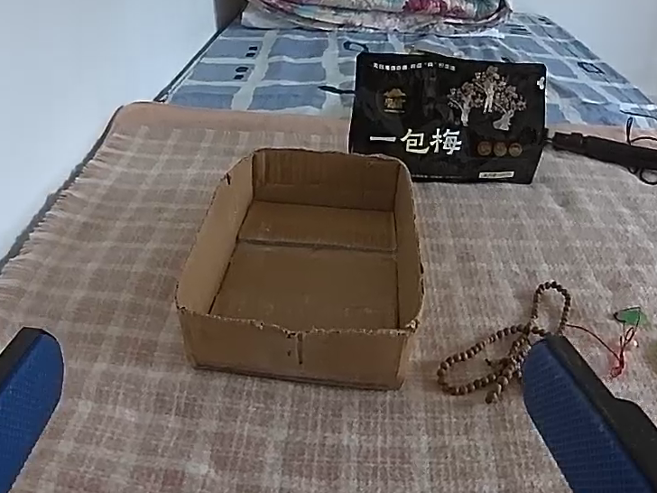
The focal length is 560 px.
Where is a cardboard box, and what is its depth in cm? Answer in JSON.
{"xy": [301, 278], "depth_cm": 49.1}
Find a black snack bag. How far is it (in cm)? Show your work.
Position in the image: (457, 119)
Edges: (443, 180), (454, 57)
Size in pixels = √((454 - 443)² + (180 - 57)²) = 123 px
True size ≈ 14.5 cm
Depth = focal length · true size / size in pixels = 560 · 14.5 / 123 = 66.0 cm
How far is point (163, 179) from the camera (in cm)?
65.4
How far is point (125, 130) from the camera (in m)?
0.77
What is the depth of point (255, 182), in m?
0.60
